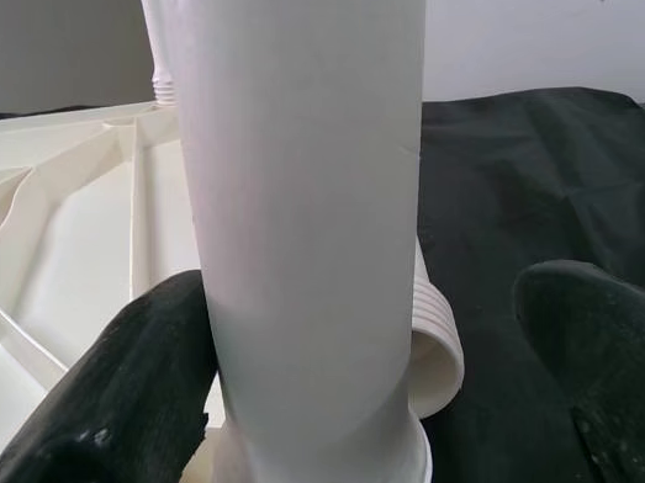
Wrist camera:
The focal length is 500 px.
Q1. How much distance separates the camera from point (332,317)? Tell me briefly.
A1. The distance from the camera to point (332,317) is 0.07 m.

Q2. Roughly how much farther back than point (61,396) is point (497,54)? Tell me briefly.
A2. From the viewpoint, point (497,54) is farther than point (61,396) by approximately 0.39 m.

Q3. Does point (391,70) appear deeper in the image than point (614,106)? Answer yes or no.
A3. no

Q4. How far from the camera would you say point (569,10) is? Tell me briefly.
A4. Seen from the camera, point (569,10) lies at a depth of 0.42 m.

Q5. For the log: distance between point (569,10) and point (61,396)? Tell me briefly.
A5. Taking depth into account, point (569,10) and point (61,396) are 0.49 m apart.

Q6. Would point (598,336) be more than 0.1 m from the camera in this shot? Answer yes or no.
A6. no

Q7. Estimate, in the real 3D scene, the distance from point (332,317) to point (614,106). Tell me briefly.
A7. Between point (332,317) and point (614,106), the distance is 0.47 m.

